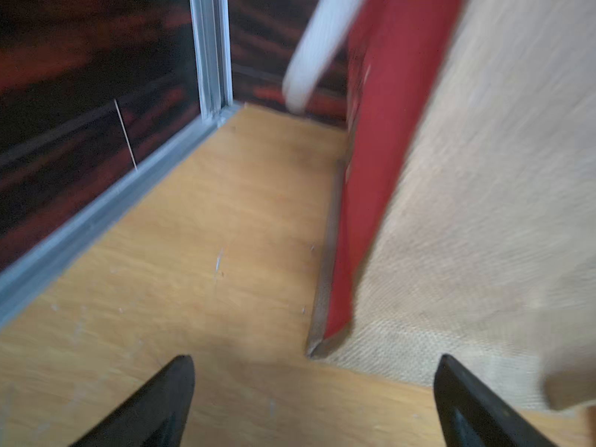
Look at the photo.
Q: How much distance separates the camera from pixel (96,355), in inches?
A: 6.2in
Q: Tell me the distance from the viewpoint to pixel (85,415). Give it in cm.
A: 13.7cm
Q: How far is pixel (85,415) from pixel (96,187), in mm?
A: 230mm
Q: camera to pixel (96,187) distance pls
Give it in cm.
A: 28.9cm
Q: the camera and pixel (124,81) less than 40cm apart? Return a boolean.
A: true
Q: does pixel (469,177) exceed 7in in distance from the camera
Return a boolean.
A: false
